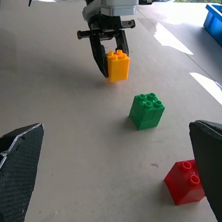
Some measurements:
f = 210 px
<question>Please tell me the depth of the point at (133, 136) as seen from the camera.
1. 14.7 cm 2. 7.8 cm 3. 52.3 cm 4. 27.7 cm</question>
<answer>4</answer>
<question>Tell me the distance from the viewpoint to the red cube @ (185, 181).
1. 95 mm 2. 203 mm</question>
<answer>2</answer>
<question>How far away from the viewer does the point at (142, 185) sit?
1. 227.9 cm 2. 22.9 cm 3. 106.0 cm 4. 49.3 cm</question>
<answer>2</answer>
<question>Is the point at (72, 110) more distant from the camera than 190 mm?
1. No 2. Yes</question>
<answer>2</answer>
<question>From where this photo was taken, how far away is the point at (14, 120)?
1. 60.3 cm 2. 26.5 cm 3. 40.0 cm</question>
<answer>2</answer>
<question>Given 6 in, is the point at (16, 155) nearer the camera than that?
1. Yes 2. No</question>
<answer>1</answer>
